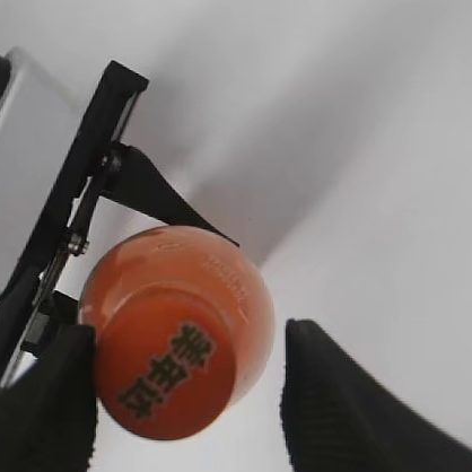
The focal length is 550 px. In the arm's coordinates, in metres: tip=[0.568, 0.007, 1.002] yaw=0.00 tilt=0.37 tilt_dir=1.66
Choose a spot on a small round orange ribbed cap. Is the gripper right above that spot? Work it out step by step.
Small round orange ribbed cap: at (174, 332)
Spot straight below the gripper: (191, 366)
Gap right in the picture ≈ -0.003 m
Gap up in the picture ≈ 0.010 m
Picture right, in the arm's axes = (cos(yaw), sin(yaw)) = (cos(0.00), sin(0.00)) = (1.000, 0.000)
Picture up, in the arm's axes = (-sin(yaw), cos(yaw)) = (0.000, 1.000)
Move = gap right × picture right + gap up × picture up = -0.003 × (1.000, 0.000) + 0.010 × (0.000, 1.000) = (-0.003, 0.010) m
Target = tip + move = (0.568, 0.007) + (-0.003, 0.010) = (0.565, 0.017) m
Distance to move = √((-0.003)² + 0.010²) = 0.010 m
Lined up (within 0.02 m)? 0.010 < 0.02, so yes
